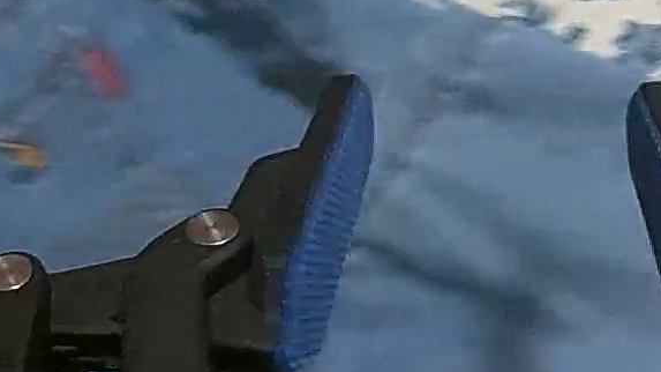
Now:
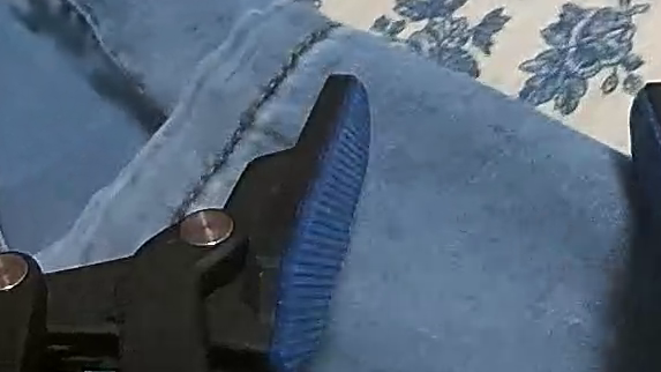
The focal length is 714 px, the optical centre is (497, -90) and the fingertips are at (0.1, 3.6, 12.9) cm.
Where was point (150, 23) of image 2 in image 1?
[348, 22]
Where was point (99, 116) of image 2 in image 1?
[271, 106]
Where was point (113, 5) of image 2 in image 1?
[309, 7]
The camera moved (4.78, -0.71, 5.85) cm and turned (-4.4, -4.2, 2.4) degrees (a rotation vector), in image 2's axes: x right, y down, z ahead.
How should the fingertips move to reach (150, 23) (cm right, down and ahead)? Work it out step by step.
Same point in image 1: (348, 22)
Lens distortion: too large to triangulate
Depth ~ 14.2 cm
Right of the camera ~ -7.6 cm
Down from the camera ~ 2.5 cm
Offset = (right, down, depth) - fingertips = (-7.6, 2.5, 14.2) - (0.1, 3.6, 12.9) = (-7.7, -1.1, 1.3) cm
Between the fingers? no
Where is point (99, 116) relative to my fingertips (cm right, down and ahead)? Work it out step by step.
Same point in image 1: (271, 106)
Lens distortion: too large to triangulate
Depth ~ 14.8 cm
Right of the camera ~ -9.6 cm
Down from the camera ~ 5.0 cm
Offset = (right, down, depth) - fingertips = (-9.6, 5.0, 14.8) - (0.1, 3.6, 12.9) = (-9.7, 1.4, 1.9) cm
Between the fingers? no
